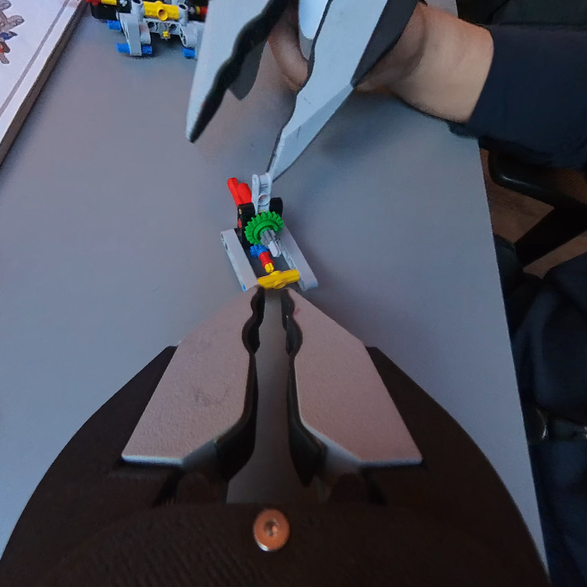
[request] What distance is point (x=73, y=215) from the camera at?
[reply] Looks like 166 millimetres.
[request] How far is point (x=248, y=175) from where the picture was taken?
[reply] I'd say 217 millimetres.
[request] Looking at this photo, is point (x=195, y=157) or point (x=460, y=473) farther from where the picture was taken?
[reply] Point (x=195, y=157) sits farther back.
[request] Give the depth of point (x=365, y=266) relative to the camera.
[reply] Estimated at 213 millimetres.
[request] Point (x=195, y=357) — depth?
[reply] Close to 88 millimetres.
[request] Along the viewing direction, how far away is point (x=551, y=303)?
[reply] 276 millimetres.
